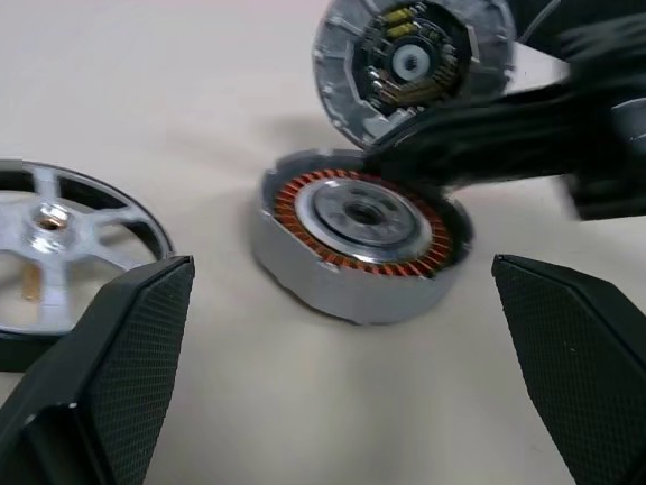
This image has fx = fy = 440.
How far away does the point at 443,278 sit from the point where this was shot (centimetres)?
roughly 17.2 centimetres
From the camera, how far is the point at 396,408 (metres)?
roughly 0.145 metres
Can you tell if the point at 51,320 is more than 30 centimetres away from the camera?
no
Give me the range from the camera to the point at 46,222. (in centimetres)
roughly 13.6 centimetres
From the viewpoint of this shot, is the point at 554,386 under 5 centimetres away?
no
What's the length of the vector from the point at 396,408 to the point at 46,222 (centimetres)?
roughly 12.7 centimetres
